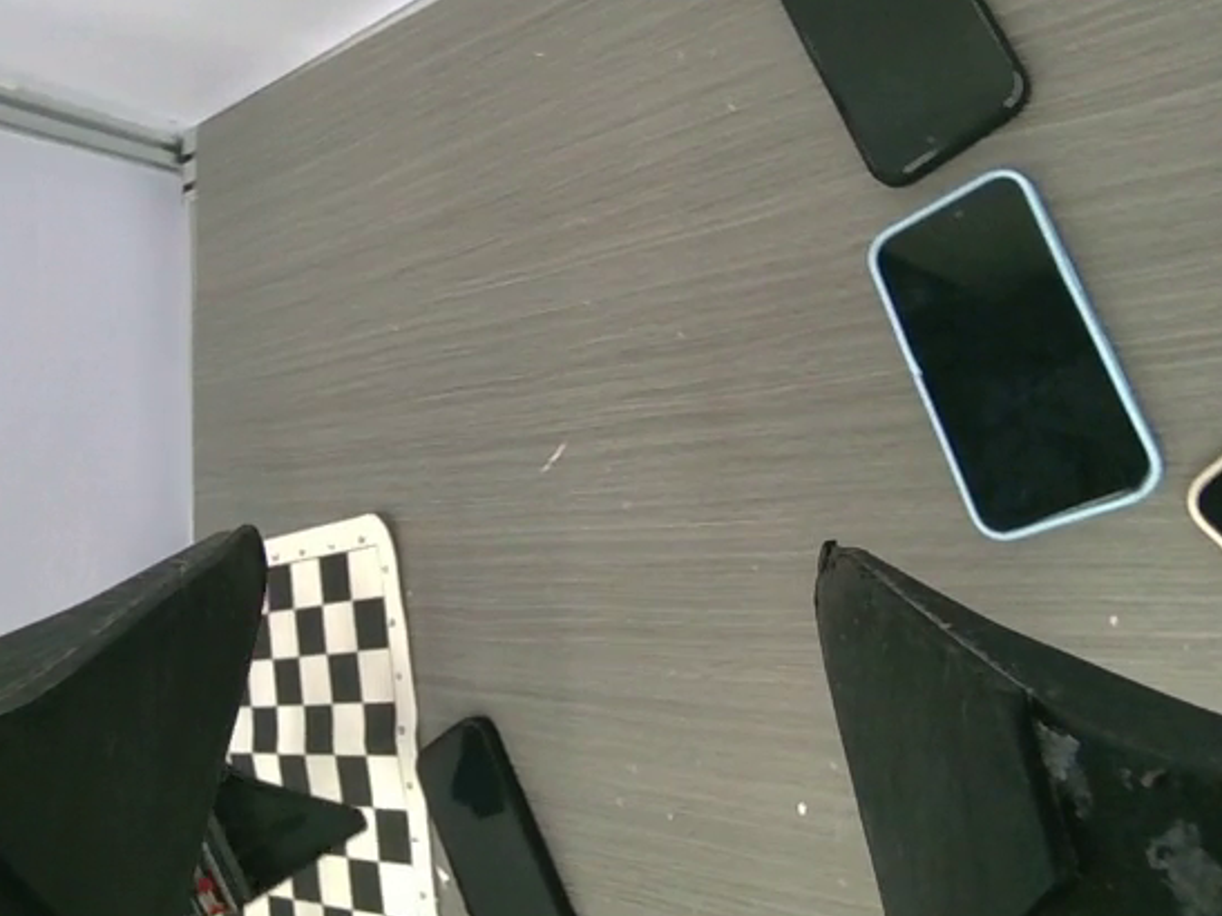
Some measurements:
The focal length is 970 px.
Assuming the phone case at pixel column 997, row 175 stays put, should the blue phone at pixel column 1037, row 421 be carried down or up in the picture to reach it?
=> up
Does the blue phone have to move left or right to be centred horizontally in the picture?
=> left
